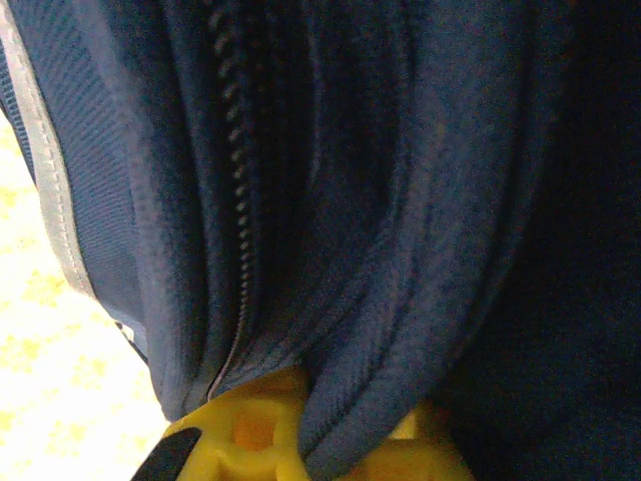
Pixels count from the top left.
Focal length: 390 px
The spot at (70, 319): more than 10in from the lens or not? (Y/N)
Y
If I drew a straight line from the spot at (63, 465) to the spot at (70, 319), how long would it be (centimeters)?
Approx. 20.7cm
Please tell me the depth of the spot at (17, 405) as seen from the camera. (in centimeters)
Approx. 53.8cm
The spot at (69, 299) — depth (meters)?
Approx. 0.585m
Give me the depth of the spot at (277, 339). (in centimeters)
Approx. 7.6cm
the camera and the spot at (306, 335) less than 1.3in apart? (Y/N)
N
